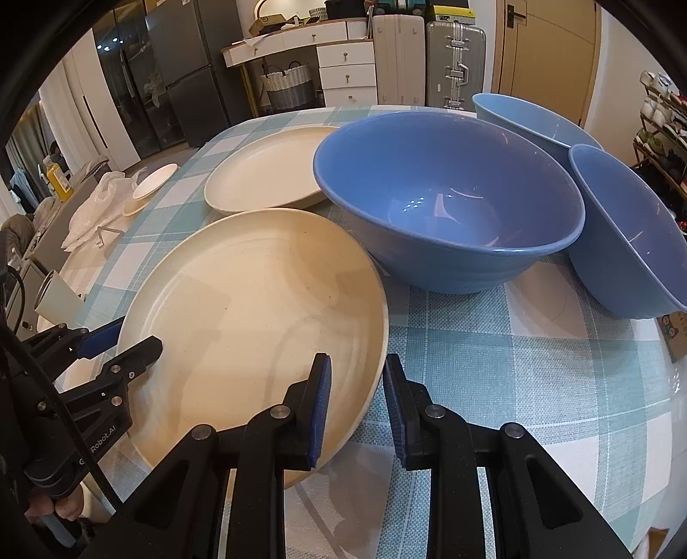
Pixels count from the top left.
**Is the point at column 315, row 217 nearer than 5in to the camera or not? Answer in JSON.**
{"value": false}

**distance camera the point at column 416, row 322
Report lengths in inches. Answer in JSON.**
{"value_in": 7.0}

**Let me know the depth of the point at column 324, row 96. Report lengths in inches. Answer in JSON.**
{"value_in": 58.3}

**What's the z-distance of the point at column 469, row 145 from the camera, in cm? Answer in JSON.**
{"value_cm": 19.4}

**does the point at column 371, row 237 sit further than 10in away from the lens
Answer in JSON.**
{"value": false}

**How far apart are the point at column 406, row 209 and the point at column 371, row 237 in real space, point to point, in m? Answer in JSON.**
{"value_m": 0.121}

